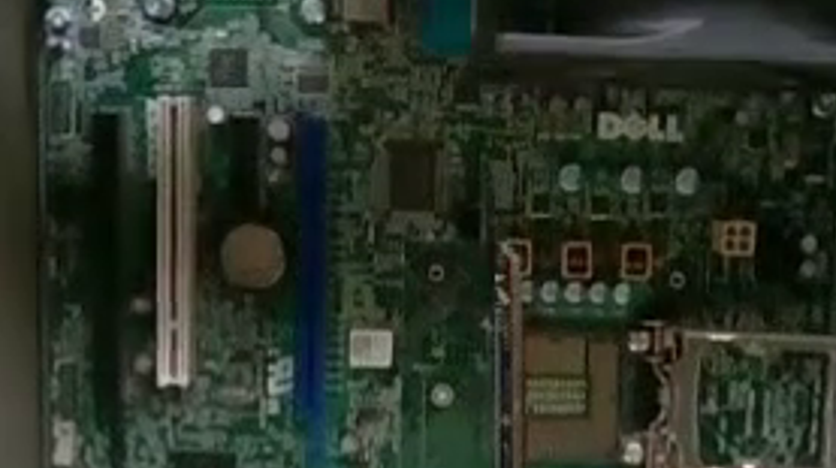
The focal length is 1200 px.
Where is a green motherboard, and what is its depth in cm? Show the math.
Pixel: (285, 194)
Endpoints: (46, 357), (831, 357)
Apparent size = 831 − 46 = 785 px
Real size ≈ 24.3 cm
Depth = focal length × real size ÷ apparent size = 1200 × 24.3 ÷ 785 = 37.1 cm
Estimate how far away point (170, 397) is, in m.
0.373
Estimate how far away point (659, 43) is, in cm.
22.3
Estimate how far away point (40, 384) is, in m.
0.372
